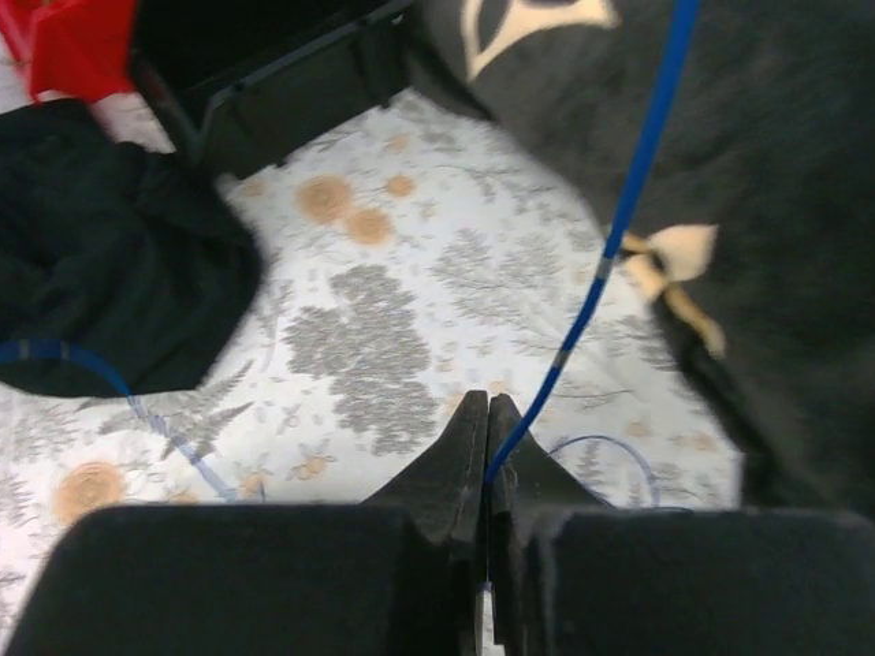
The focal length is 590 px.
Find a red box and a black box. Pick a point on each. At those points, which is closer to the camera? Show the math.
Red box: at (66, 34), depth ≈ 39.3 cm
Black box: at (231, 88), depth ≈ 35.5 cm
Comparison: 35.5 < 39.3
Closer to the camera: black box
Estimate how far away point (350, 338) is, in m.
0.38
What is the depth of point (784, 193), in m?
0.25
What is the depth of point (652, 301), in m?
0.37
